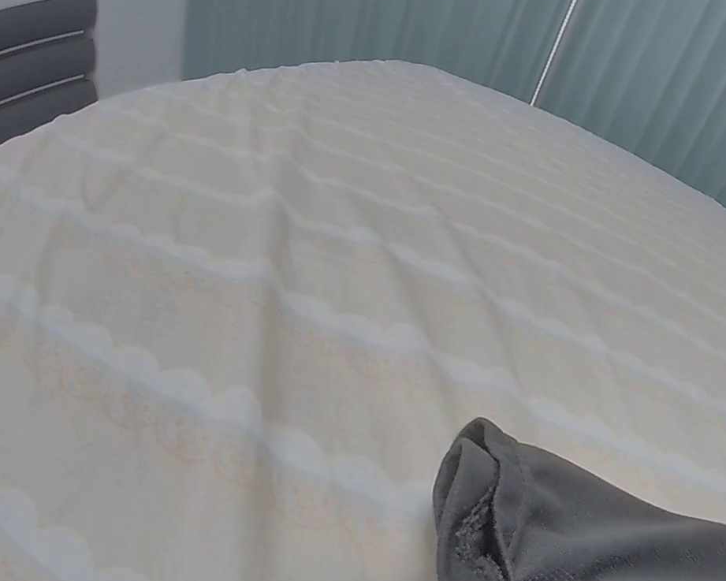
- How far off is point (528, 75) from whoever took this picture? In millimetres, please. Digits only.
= 1354
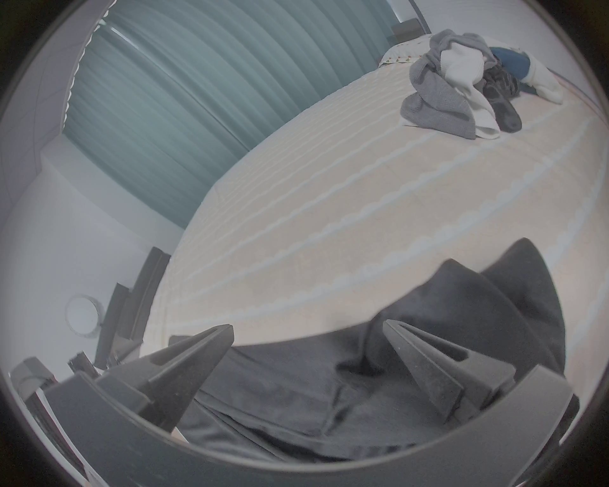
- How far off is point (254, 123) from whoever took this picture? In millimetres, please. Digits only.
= 1183
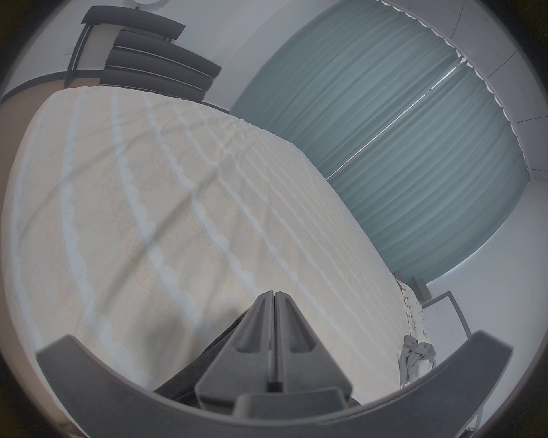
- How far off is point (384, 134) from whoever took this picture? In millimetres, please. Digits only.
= 1075
